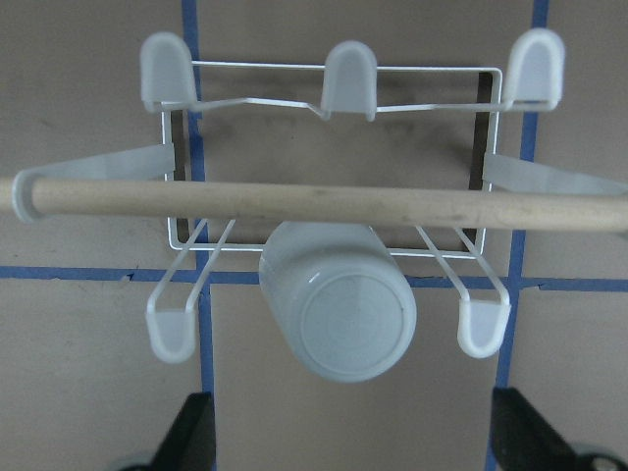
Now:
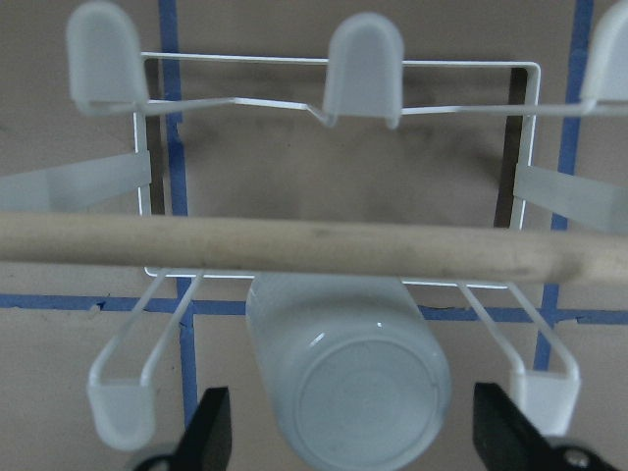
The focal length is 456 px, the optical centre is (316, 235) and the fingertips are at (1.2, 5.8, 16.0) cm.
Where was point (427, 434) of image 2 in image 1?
[398, 347]
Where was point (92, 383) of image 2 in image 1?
[149, 311]
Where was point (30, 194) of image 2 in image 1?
[95, 174]
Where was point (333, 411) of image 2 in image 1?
[328, 328]
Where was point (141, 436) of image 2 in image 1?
[185, 352]
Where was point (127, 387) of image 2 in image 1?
[175, 313]
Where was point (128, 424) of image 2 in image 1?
[175, 343]
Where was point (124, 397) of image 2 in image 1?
[173, 322]
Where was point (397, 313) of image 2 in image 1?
[375, 257]
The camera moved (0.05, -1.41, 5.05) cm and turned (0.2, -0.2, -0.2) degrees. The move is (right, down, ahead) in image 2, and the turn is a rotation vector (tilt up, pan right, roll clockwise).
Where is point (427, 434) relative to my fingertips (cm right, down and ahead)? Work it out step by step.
Match in image 1: (398, 347)
Lens distortion: small
With the camera's turn undone = (398, 347) rotated by (-0.2, 0.2, 0.2) degrees = (399, 349)
Shift in y = 349 - 434 = -85 px
Pixels from centre = 349 - 235 = 114 px
Depth = (focal length * move down - pixels from centre * move ahead) / shift = (456 * (-1.41) - 114 * 5.05) / (-85) = (-642.96 - 575.7) / (-85) = -1218.66 / (-85) = 14.3 cm
Right of the camera = (x - centre x) * depth / focal length = (427 - 316) * 14.3 / 456 = 3.5 cm
Down from the camera = (y - centre y) * depth / focal length = (434 - 235) * 14.3 / 456 = 6.2 cm
Offset = (right, down, depth) - fingertips = (3.5, 6.2, 14.3) - (1.2, 5.8, 16.0) = (2.3, 0.4, -1.7) cm
If I closed now, would that point be between the fingertips? maybe
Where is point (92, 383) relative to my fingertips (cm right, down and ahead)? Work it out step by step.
Match in image 1: (149, 311)
Lens distortion: small
With the camera's turn undone = (149, 311) rotated by (-0.2, 0.2, 0.2) degrees = (150, 312)
Shift in y = 312 - 383 = -71 px
Pixels from centre = 312 - 235 = 77 px
Depth = (focal length * move down - pixels from centre * move ahead) / shift = (456 * (-1.41) - 77 * 5.05) / (-71) = (-642.96 - 388.85) / (-71) = -1031.81 / (-71) = 14.5 cm
Right of the camera = (x - centre x) * depth / focal length = (92 - 316) * 14.5 / 456 = -7.1 cm
Down from the camera = (y - centre y) * depth / focal length = (383 - 235) * 14.5 / 456 = 4.7 cm
Offset = (right, down, depth) - fingertips = (-7.1, 4.7, 14.5) - (1.2, 5.8, 16.0) = (-8.3, -1.1, -1.5) cm
If I closed now, would that point be between the fingertips? no
